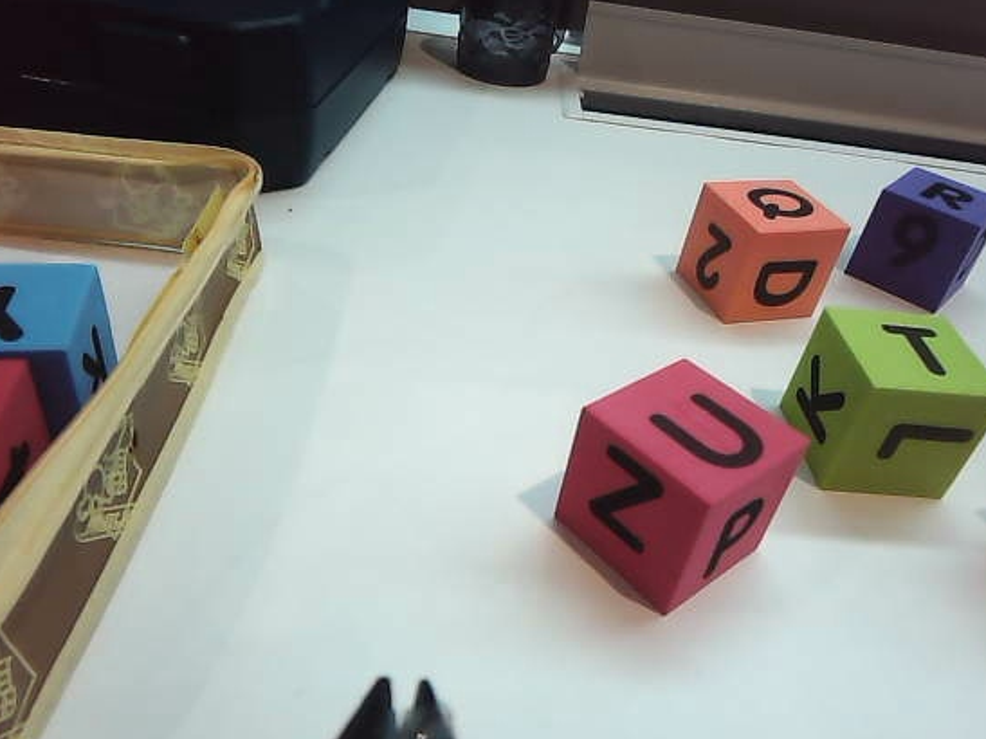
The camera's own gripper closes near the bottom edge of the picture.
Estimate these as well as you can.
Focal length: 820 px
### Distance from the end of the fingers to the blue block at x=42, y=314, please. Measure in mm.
210 millimetres

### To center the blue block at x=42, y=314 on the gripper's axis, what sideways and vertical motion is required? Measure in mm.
127 millimetres left / 24 millimetres down

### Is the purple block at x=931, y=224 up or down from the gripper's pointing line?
Down

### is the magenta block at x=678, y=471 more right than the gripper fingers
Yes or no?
Yes

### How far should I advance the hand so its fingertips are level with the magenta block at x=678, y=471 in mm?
127 millimetres

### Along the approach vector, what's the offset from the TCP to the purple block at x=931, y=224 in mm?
336 millimetres

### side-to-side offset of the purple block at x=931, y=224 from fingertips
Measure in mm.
231 millimetres right

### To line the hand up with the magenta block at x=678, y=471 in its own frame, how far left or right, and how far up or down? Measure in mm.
64 millimetres right / 55 millimetres down

